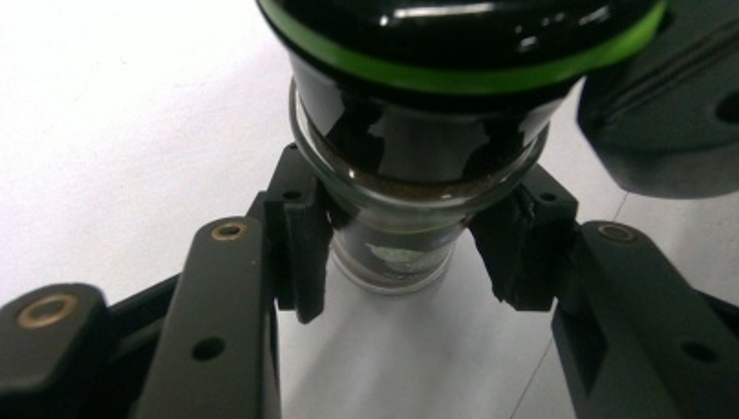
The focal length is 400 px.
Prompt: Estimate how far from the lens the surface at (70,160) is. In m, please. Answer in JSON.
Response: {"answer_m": 0.144}

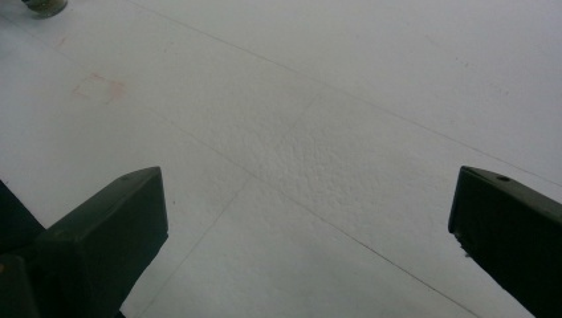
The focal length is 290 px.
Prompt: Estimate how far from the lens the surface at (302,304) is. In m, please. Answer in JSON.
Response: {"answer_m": 0.157}

